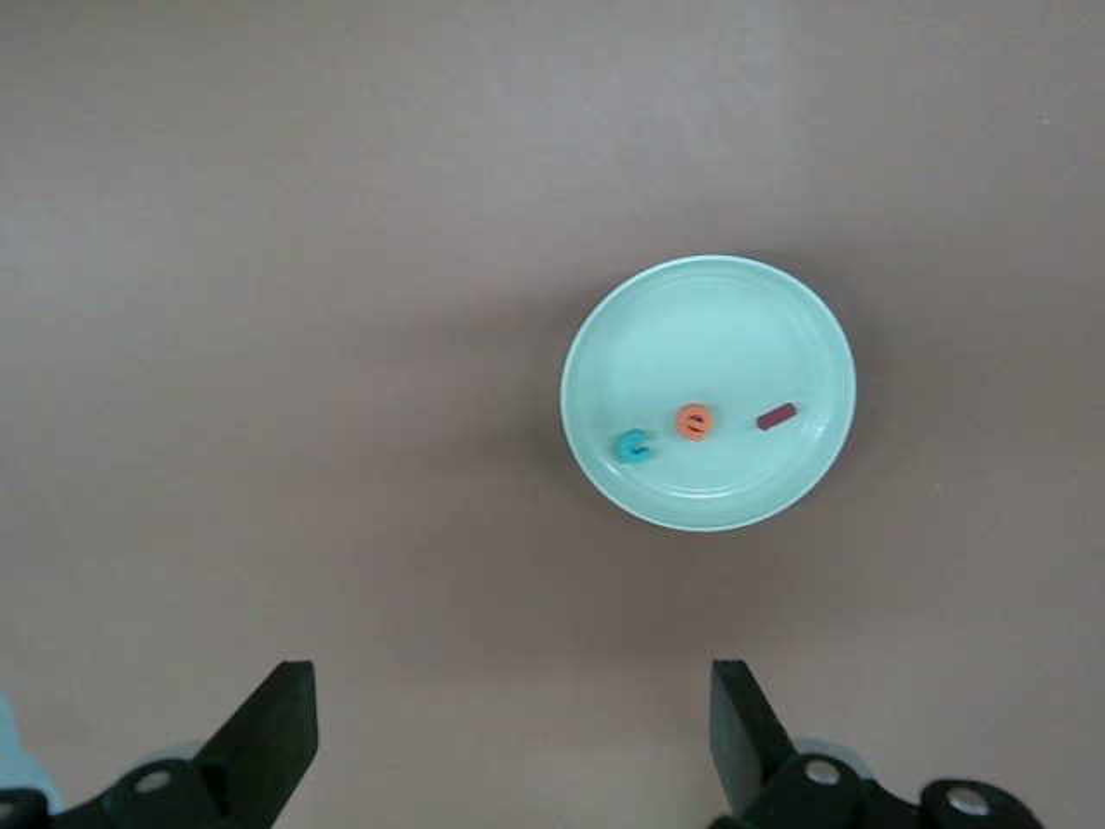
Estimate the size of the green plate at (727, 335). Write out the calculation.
Actual size ~ 19.7 cm
Edges: (561, 393), (855, 393)
Size in pixels = 855 - 561 = 294 px
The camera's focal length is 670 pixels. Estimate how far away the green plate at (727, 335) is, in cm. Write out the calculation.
Depth = focal length * actual size / size in pixels = 670 * 19.7 / 294 = 44.9 cm
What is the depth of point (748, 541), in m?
0.516
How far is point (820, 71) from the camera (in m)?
0.408
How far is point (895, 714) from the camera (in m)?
0.554
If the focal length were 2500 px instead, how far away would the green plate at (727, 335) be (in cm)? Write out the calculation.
Depth = focal length * actual size / size in pixels = 2500 * 19.7 / 294 = 167.5 cm
